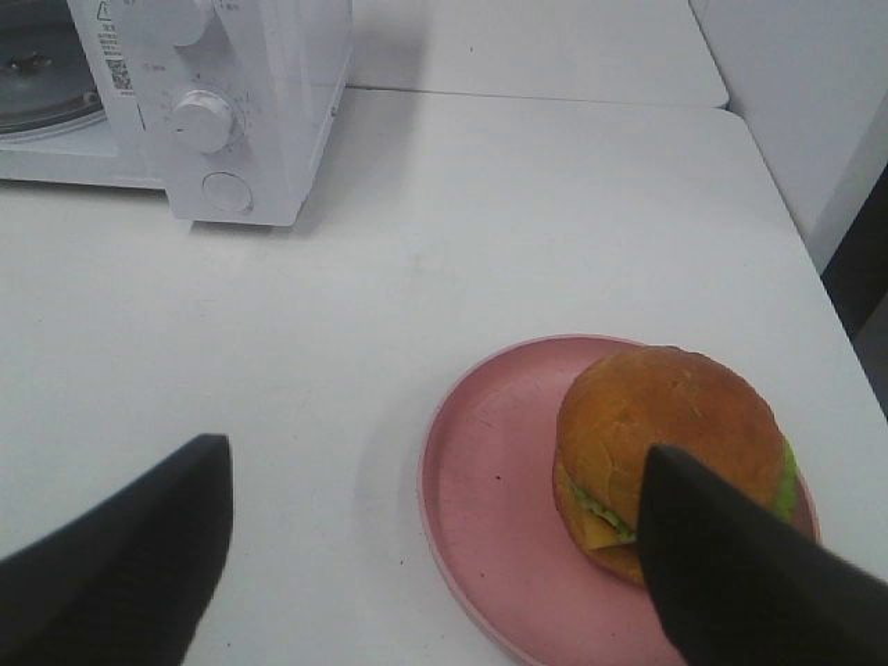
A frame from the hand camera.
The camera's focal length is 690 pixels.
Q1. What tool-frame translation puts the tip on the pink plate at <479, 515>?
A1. That's 23 mm right, 167 mm down and 209 mm forward.

